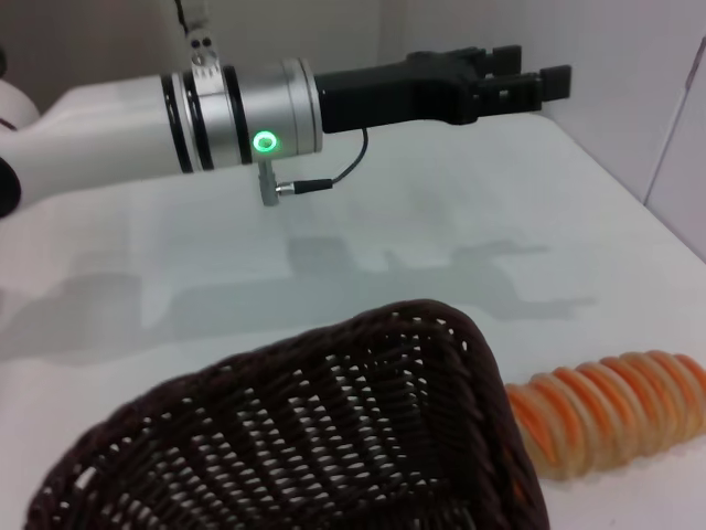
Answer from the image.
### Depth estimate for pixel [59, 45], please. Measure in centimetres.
~110 centimetres

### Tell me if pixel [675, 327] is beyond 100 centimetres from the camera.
no

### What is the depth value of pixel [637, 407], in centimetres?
~38 centimetres

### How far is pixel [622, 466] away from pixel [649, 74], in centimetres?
~37 centimetres

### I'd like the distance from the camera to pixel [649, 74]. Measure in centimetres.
~60 centimetres

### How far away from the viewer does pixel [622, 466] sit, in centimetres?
~41 centimetres

